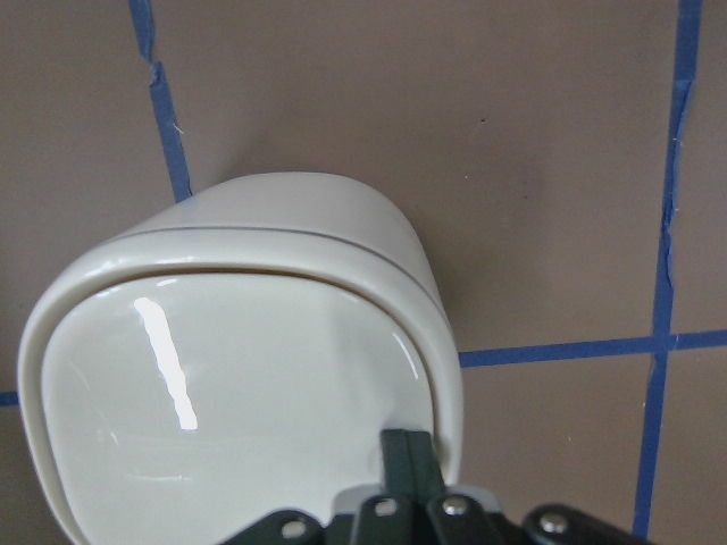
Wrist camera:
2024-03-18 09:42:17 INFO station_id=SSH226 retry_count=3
Input: Out of the surface at [638, 337] and the lid at pixel [228, 387], which is closer in?
Output: the lid at pixel [228, 387]
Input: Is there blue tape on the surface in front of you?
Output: Yes, strips of blue tape run across the surface.
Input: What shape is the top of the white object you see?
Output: It is roughly a square with rounded corners.
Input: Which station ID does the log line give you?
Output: Station SSH226
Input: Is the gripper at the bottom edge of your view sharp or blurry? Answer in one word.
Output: Blurry
